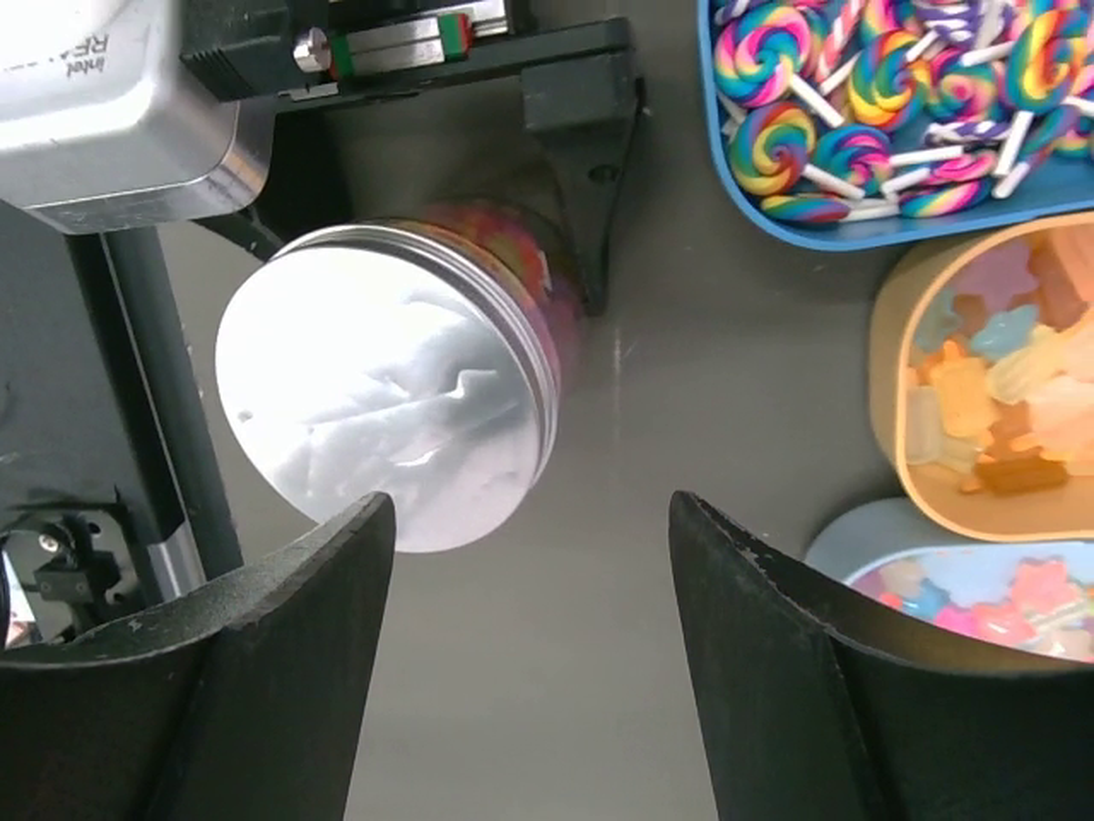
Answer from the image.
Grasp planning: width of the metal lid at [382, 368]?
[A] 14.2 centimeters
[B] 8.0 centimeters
B
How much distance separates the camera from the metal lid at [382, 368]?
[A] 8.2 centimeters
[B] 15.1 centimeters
B
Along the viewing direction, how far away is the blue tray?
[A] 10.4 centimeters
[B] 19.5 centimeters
B
